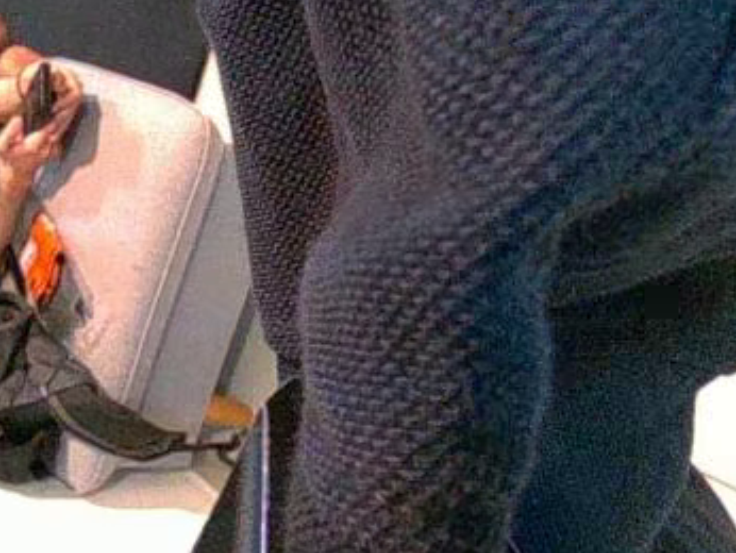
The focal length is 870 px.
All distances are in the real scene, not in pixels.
<question>Please give distance of the spot at (143, 139) from the spot at (154, 330). Answer in a sentence.</question>
<answer>The spot at (143, 139) and the spot at (154, 330) sit about 242mm from each other.</answer>
<question>What's the camera's distance to the spot at (154, 330)? Answer in a sentence.</question>
<answer>The spot at (154, 330) lies at roughly 1054mm from the camera.</answer>
<question>Hey, which is nearer the camera, the spot at (77, 228) or the spot at (430, 449)? Answer in a sentence.</question>
<answer>Of the spot at (77, 228) and the spot at (430, 449), nearest the camera position is the spot at (430, 449).</answer>
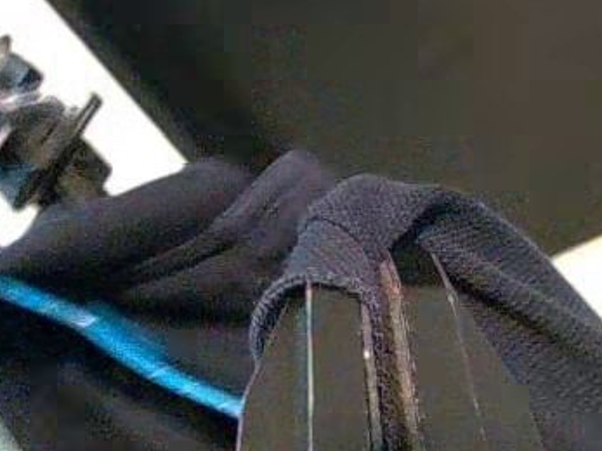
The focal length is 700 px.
<question>Please give distance of the spot at (250, 450) from the spot at (288, 283). Answer in a sentence.</question>
<answer>The spot at (250, 450) and the spot at (288, 283) sit about 20mm from each other.</answer>
<question>What's the camera's distance to the spot at (441, 370)? Answer in a sentence.</question>
<answer>The spot at (441, 370) lies at roughly 75mm from the camera.</answer>
<question>Hey, which is nearer the camera, the spot at (113, 313) or the spot at (288, 283)? Answer in a sentence.</question>
<answer>Of the spot at (113, 313) and the spot at (288, 283), nearest the camera position is the spot at (288, 283).</answer>
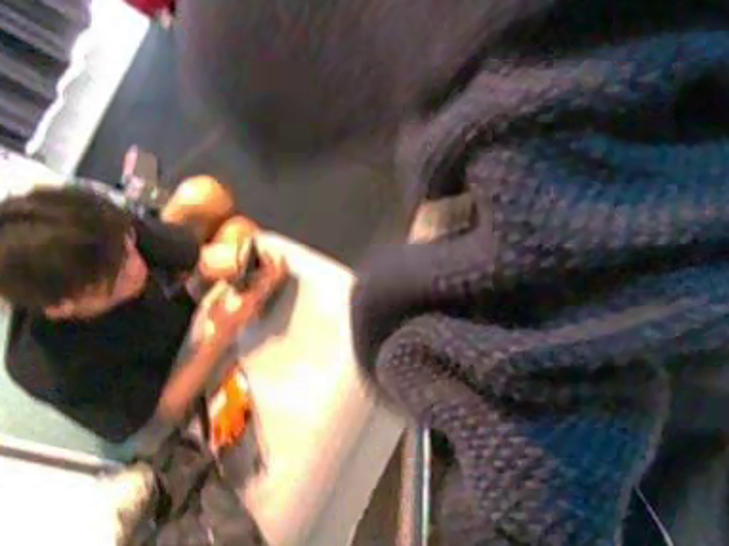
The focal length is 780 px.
<question>Please give distance of the spot at (647, 193) from the spot at (266, 461). Answer in a sentence.</question>
<answer>The spot at (647, 193) and the spot at (266, 461) sit about 1084mm from each other.</answer>
<question>What's the camera's distance to the spot at (266, 461)? Answer in a sentence.</question>
<answer>The spot at (266, 461) lies at roughly 1098mm from the camera.</answer>
<question>Hey, which is nearer the camera, the spot at (647, 193) or the spot at (258, 375)? Answer in a sentence.</question>
<answer>Of the spot at (647, 193) and the spot at (258, 375), nearest the camera position is the spot at (647, 193).</answer>
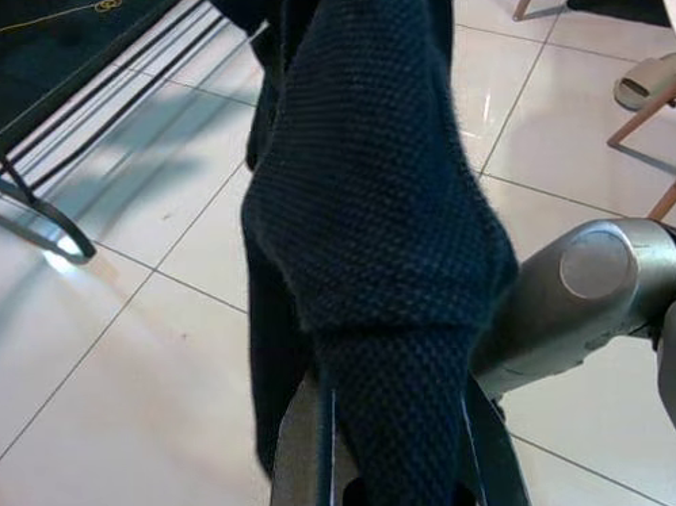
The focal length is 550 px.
<question>Please give distance of the spot at (217, 482) from the spot at (388, 314). Answer in a sentence.</question>
<answer>The spot at (217, 482) and the spot at (388, 314) sit about 932mm from each other.</answer>
<question>What's the camera's distance to the spot at (534, 332)? Answer in a sentence.</question>
<answer>The spot at (534, 332) lies at roughly 383mm from the camera.</answer>
<question>Hey, which is nearer the camera, the spot at (103, 267) or the spot at (388, 314)? Answer in a sentence.</question>
<answer>Of the spot at (103, 267) and the spot at (388, 314), nearest the camera position is the spot at (388, 314).</answer>
